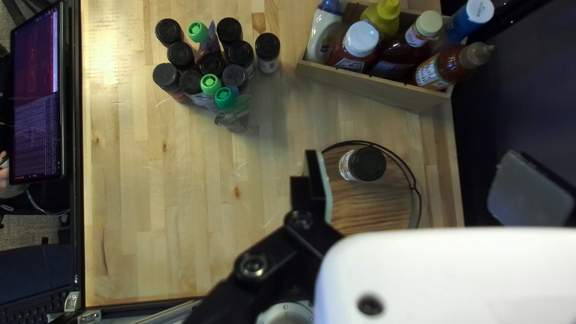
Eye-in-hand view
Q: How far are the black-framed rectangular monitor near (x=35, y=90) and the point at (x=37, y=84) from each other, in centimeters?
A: 1.3cm
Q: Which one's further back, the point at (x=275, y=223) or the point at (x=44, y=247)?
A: The point at (x=44, y=247) is the farther one.
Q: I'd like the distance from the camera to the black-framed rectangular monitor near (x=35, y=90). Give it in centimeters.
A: 66.4cm, roughly.
